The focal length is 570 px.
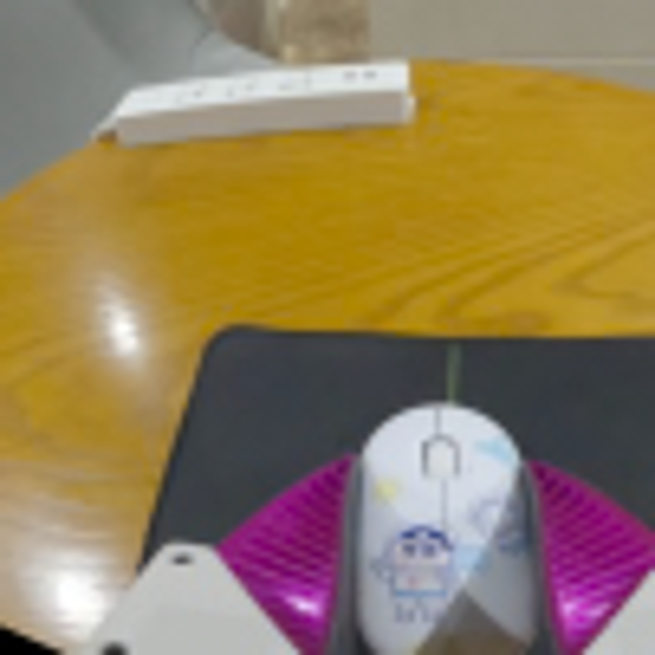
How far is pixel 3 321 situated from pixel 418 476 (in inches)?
12.00

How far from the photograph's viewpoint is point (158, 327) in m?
0.30

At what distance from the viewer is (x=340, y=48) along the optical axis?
95.70 inches

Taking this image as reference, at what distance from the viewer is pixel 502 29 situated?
0.77m

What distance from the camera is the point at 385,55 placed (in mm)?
818

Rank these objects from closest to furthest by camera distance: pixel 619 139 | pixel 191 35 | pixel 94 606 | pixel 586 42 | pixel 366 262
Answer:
pixel 94 606 → pixel 366 262 → pixel 619 139 → pixel 586 42 → pixel 191 35

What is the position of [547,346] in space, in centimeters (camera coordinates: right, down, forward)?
(10.1, 1.1, 25.1)

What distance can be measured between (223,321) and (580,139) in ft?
0.88

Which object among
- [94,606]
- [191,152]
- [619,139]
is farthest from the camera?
[191,152]

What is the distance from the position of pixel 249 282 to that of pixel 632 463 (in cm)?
21.4

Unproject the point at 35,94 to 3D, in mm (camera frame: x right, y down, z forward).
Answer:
(-549, -384, 857)

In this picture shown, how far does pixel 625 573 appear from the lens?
9.0cm

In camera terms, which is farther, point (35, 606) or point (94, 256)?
point (94, 256)

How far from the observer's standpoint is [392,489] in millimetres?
136

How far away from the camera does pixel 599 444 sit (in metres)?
0.21

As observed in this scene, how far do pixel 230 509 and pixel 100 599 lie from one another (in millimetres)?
77

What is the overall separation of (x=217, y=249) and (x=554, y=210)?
201 millimetres

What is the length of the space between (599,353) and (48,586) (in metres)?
0.28

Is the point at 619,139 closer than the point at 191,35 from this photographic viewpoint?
Yes

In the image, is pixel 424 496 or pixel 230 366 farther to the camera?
pixel 230 366

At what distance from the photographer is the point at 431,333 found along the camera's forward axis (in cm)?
27.0

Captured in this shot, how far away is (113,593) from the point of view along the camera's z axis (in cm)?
21.2

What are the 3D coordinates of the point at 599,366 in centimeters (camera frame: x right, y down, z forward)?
(12.3, 2.0, 23.8)
